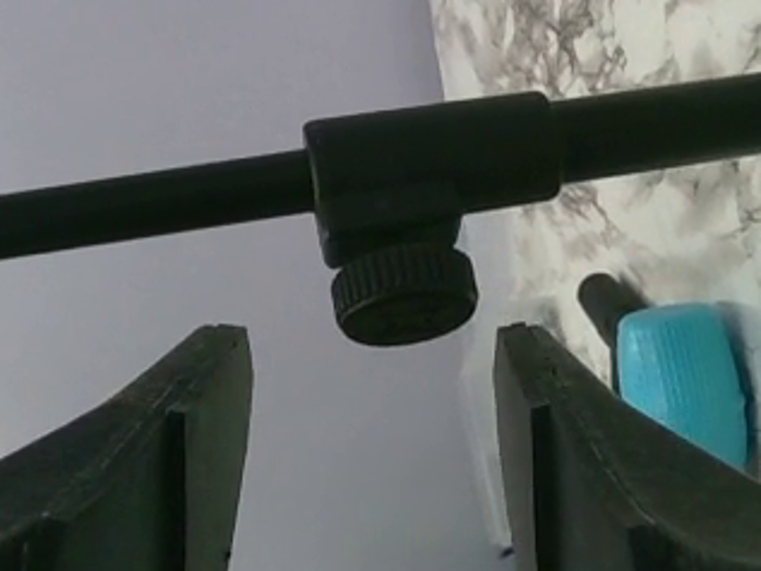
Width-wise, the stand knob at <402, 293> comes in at 21 mm.
